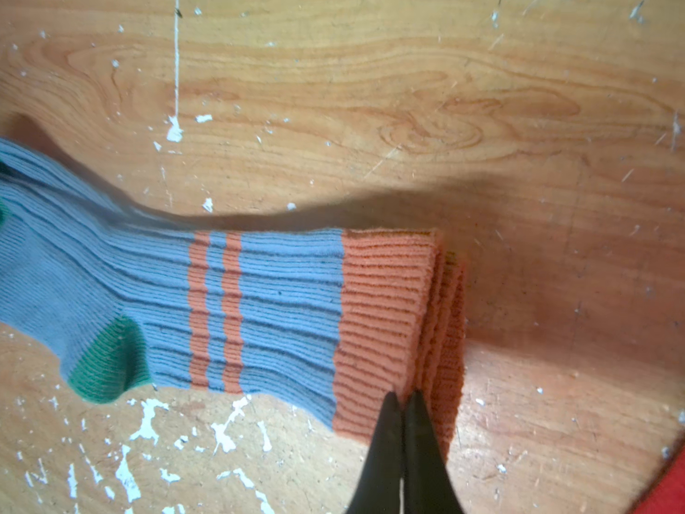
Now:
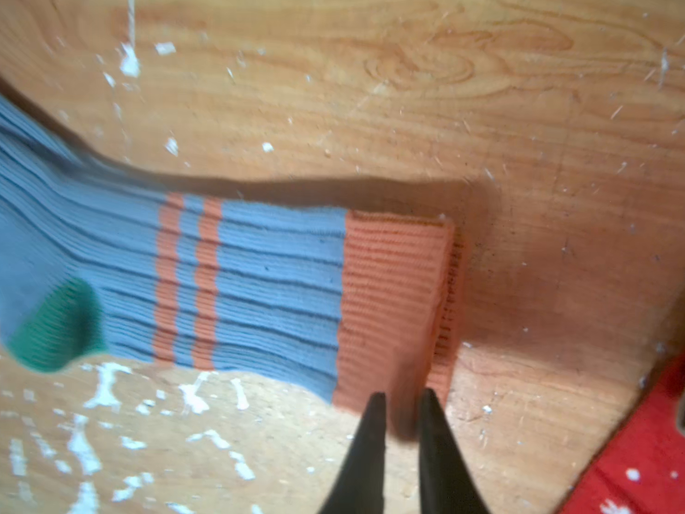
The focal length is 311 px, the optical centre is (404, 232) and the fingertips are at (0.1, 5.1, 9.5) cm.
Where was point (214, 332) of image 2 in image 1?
[240, 356]
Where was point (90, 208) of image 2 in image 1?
[132, 252]
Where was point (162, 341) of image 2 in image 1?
[197, 368]
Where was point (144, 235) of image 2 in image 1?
[178, 272]
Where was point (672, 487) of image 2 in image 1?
out of view
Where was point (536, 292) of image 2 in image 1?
[549, 353]
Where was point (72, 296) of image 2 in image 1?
[120, 332]
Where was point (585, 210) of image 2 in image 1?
[598, 272]
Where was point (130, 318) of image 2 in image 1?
[169, 349]
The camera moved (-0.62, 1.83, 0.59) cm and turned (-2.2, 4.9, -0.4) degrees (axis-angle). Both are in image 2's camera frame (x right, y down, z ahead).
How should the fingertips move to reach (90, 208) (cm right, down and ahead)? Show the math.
In image 1: (132, 252)
Lens distortion: small, but non-square pixels can throw off triangulation
Estimated depth: about 14.8 cm
Right of the camera: about -15.0 cm
Down from the camera: about -1.0 cm
Offset = (right, down, depth) - fingertips = (-15.0, -1.0, 14.8) - (0.1, 5.1, 9.5) = (-15.1, -6.1, 5.3) cm
Between the fingers? no
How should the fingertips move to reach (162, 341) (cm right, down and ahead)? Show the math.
In image 1: (197, 368)
Lens distortion: small, but non-square pixels can throw off triangulation
Estimated depth: about 14.8 cm
Right of the camera: about -11.6 cm
Down from the camera: about 4.9 cm
Offset = (right, down, depth) - fingertips = (-11.6, 4.9, 14.8) - (0.1, 5.1, 9.5) = (-11.7, -0.2, 5.3) cm
Between the fingers? no
